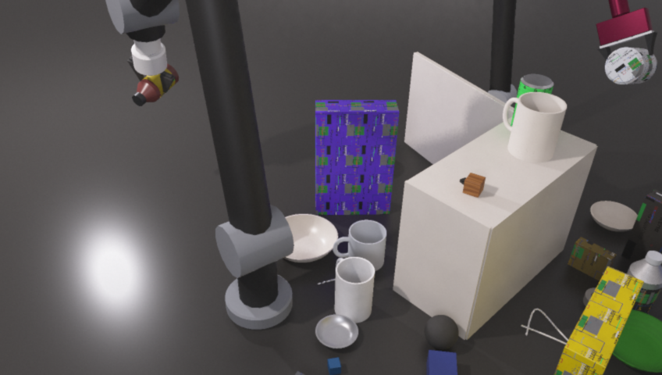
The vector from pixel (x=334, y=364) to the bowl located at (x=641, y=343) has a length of 2 feet.
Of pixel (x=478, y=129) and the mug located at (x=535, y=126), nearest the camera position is the mug located at (x=535, y=126).
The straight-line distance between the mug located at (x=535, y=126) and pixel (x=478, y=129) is 1 foot.
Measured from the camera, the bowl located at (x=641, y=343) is 4 feet away.
